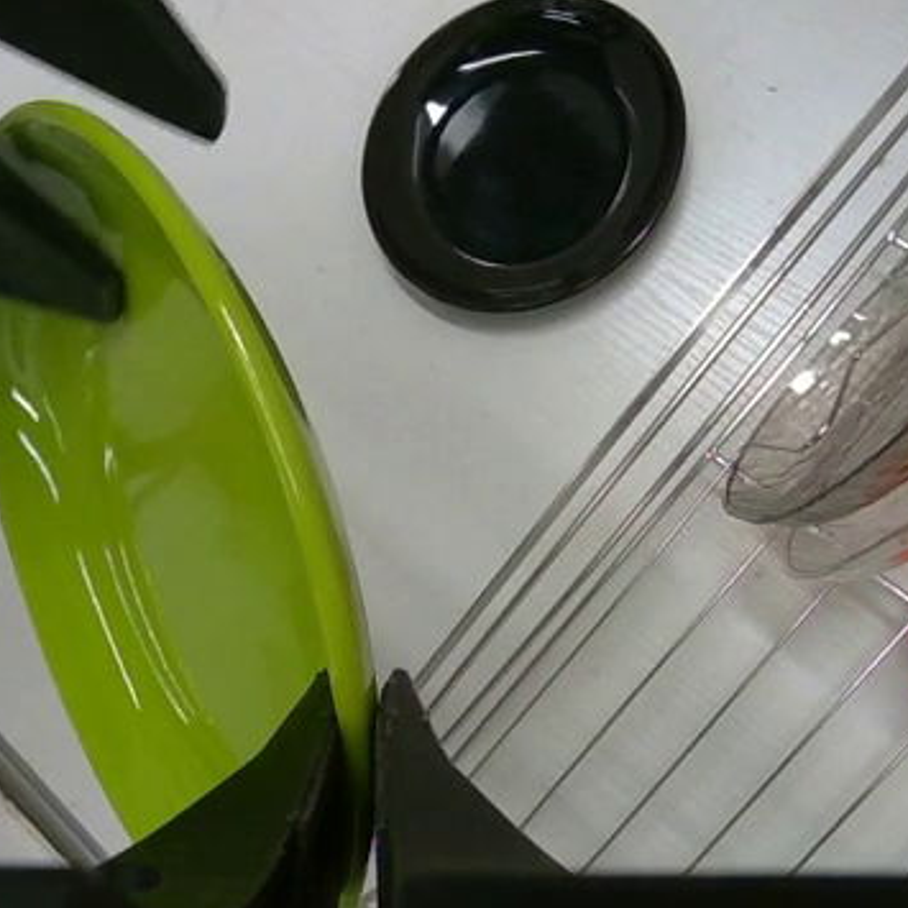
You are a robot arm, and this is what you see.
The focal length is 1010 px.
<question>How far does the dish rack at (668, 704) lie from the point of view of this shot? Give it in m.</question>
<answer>0.43 m</answer>
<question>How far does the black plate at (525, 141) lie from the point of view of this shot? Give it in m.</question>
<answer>0.46 m</answer>
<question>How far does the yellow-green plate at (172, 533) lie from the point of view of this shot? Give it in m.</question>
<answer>0.21 m</answer>
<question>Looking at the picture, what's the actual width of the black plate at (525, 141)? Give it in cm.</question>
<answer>15 cm</answer>
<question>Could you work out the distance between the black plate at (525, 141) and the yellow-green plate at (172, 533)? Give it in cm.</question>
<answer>34 cm</answer>
